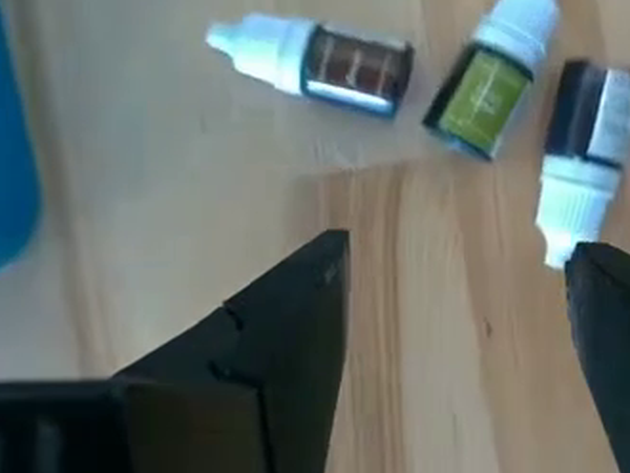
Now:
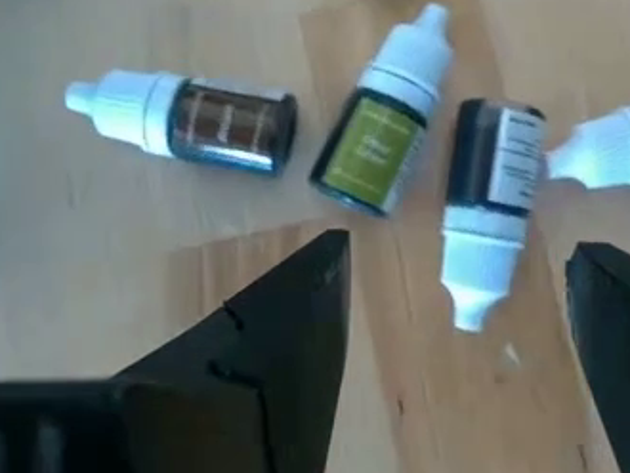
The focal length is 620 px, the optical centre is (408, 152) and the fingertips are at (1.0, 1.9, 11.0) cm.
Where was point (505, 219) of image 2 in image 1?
[600, 171]
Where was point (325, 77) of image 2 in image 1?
[439, 27]
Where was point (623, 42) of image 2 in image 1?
out of view
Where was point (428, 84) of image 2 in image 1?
[538, 41]
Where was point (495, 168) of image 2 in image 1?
[595, 126]
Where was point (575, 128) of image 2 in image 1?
out of view
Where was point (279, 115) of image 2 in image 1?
[402, 64]
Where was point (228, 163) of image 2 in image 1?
[353, 104]
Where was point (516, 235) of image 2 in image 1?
[608, 185]
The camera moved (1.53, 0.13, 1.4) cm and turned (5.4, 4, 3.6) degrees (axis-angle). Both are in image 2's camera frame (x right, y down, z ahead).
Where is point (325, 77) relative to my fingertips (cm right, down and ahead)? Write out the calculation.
Same point in image 1: (439, 27)
Lens distortion: small
Corrected for the turn = (439, 27) rotated by (-5.4, -4, -3.6) degrees = (390, 87)
Disparity in x = 390 − 325 = 65 px
Pixels from centre = 390 − 408 = -18 px
Depth = (focal length × move right − pixels from centre × move ahead) / disparity = (620 × 1.53 − (-18) × 1.4) / 65 = (948.6 − (-25.2)) / 65 = 973.8 / 65 = 15.0 cm
Right of the camera = (x − centre x) × depth / focal length = (325 − 408) × 15.0 / 620 = -2.0 cm
Down from the camera = (y − centre y) × depth / focal length = (77 − 152) × 15.0 / 620 = -1.8 cm
From the fingertips = (right, down, depth) − fingertips = (-2.0, -1.8, 15.0) − (1.0, 1.9, 11.0) = (-3.0, -3.7, 4.0) cm
Would the fingertips close on that exact spot? no
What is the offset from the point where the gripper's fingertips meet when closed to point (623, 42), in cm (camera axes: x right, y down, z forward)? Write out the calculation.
Same point in image 1: out of view, so can't triangulate
Estimated depth ≈ 15.8 cm
Right of the camera = (x − centre x) × depth / focal length = (623 − 408) × 15.8 / 620 = 5.5 cm
Down from the camera = (y − centre y) × depth / focal length = (42 − 152) × 15.8 / 620 = -2.8 cm
From the fingertips = (right, down, depth) − fingertips = (5.5, -2.8, 15.8) − (1.0, 1.9, 11.0) = (4.5, -4.7, 4.8) cm
Would the fingertips close on that exact spot? no
